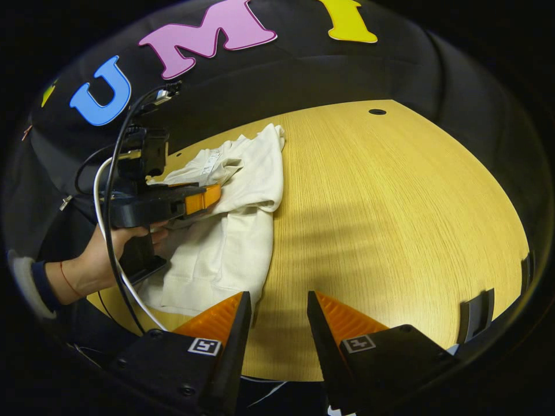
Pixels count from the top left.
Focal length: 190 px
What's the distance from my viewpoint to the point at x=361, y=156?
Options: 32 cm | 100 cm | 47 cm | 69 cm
32 cm
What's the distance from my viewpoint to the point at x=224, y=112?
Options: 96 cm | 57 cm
57 cm
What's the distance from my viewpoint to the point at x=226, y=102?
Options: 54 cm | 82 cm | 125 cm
54 cm
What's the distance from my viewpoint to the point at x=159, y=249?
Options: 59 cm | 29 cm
29 cm
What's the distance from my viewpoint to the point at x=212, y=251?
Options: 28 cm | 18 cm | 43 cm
28 cm
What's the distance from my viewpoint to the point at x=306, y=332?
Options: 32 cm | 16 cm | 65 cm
16 cm
